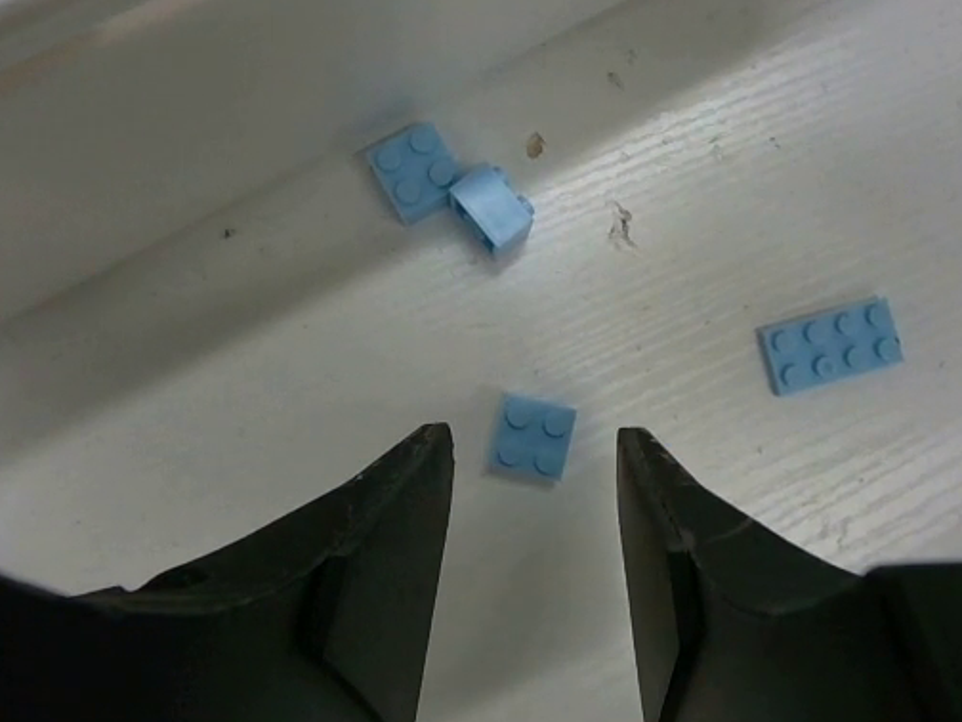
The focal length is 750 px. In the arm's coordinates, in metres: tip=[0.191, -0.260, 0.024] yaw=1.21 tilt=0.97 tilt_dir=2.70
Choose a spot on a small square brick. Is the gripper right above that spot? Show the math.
Small square brick: pixel (533, 436)
Going straight down, the gripper lands at: (539, 441)
Error right in the picture: about -0.002 m
Error up in the picture: about 0.002 m
Picture right, in the arm's axes = (cos(yaw), sin(yaw)) = (cos(1.21), sin(1.21)) = (0.353, 0.936)
Picture up, in the arm's axes = (-sin(yaw), cos(yaw)) = (-0.936, 0.353)
Move = error right * picture right + error up * picture up = -0.002 * (0.353, 0.936) + 0.002 * (-0.936, 0.353) = (-0.003, -0.001) m
New position = tip + move = (0.191, -0.260) + (-0.003, -0.001) = (0.188, -0.261) m
Distance to move = sqrt((-0.003)^2 + (-0.001)^2) = 0.003 m
Lined up (within 0.02 m)? 0.003 < 0.02, so yes
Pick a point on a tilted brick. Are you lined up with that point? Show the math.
Tilted brick: pixel (493, 209)
Going straight down, the gripper lands at: (539, 441)
Error right in the picture: about -0.011 m
Error up in the picture: about 0.048 m
Picture right, in the arm's axes = (cos(yaw), sin(yaw)) = (cos(1.21), sin(1.21)) = (0.353, 0.936)
Picture up, in the arm's axes = (-sin(yaw), cos(yaw)) = (-0.936, 0.353)
Move = error right * picture right + error up * picture up = -0.011 * (0.353, 0.936) + 0.048 * (-0.936, 0.353) = (-0.049, 0.007) m
New position = tip + move = (0.191, -0.260) + (-0.049, 0.007) = (0.142, -0.253) m
Distance to move = sqrt((-0.049)^2 + 0.007^2) = 0.049 m
Lined up (within 0.02 m)? 0.049 >= 0.02, so no
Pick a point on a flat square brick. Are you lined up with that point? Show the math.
Flat square brick: pixel (413, 170)
Going straight down, the gripper lands at: (539, 441)
Error right in the picture: about -0.027 m
Error up in the picture: about 0.058 m
Picture right, in the arm's axes = (cos(yaw), sin(yaw)) = (cos(1.21), sin(1.21)) = (0.353, 0.936)
Picture up, in the arm's axes = (-sin(yaw), cos(yaw)) = (-0.936, 0.353)
Move = error right * picture right + error up * picture up = -0.027 * (0.353, 0.936) + 0.058 * (-0.936, 0.353) = (-0.064, -0.005) m
New position = tip + move = (0.191, -0.260) + (-0.064, -0.005) = (0.127, -0.265) m
Distance to move = sqrt((-0.064)^2 + (-0.005)^2) = 0.064 m
Lined up (within 0.02 m)? 0.064 >= 0.02, so no
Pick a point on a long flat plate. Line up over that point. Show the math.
Long flat plate: pixel (833, 346)
Going straight down, the gripper lands at: (539, 441)
Error right in the picture: about 0.069 m
Error up in the picture: about 0.022 m
Picture right, in the arm's axes = (cos(yaw), sin(yaw)) = (cos(1.21), sin(1.21)) = (0.353, 0.936)
Picture up, in the arm's axes = (-sin(yaw), cos(yaw)) = (-0.936, 0.353)
Move = error right * picture right + error up * picture up = 0.069 * (0.353, 0.936) + 0.022 * (-0.936, 0.353) = (0.004, 0.072) m
New position = tip + move = (0.191, -0.260) + (0.004, 0.072) = (0.195, -0.188) m
Distance to move = sqrt(0.004^2 + 0.072^2) = 0.072 m
Lined up to begin with (within 0.02 m)? 0.072 >= 0.02, so no
